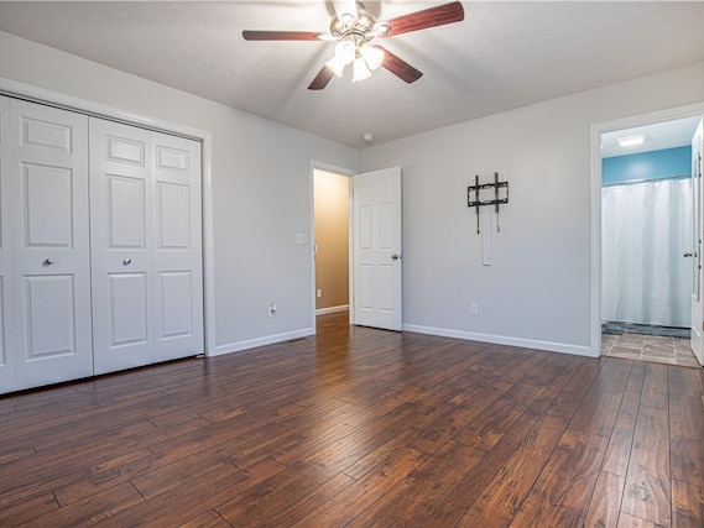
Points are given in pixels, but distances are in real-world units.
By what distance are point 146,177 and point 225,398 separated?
2017mm

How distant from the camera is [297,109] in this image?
370 cm

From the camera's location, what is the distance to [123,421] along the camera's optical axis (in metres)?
2.15

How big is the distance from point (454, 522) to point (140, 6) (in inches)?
121

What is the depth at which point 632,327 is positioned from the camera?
4.75 m

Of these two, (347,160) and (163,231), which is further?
(347,160)

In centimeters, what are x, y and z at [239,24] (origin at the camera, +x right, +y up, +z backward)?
(-72, 155, -236)

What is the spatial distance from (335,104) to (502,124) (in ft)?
5.81

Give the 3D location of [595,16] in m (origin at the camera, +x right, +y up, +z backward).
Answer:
(1.53, 1.55, -2.27)

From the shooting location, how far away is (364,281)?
4.95 meters

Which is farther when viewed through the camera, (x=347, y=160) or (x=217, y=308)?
(x=347, y=160)

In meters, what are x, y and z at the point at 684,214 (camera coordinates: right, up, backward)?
(4.30, 0.64, -4.68)

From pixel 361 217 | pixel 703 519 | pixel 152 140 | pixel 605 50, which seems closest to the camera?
pixel 703 519

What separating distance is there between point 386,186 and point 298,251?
4.65 ft

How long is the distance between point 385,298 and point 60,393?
3.29m

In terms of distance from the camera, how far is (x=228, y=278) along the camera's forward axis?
3.67m

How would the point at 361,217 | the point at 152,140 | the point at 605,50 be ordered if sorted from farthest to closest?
the point at 361,217
the point at 152,140
the point at 605,50

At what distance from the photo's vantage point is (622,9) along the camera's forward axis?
2.21 metres

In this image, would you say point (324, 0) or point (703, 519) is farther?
point (324, 0)

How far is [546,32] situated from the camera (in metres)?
2.44

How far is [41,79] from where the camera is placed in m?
2.61

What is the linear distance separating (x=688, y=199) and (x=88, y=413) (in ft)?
21.8

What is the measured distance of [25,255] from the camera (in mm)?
2603
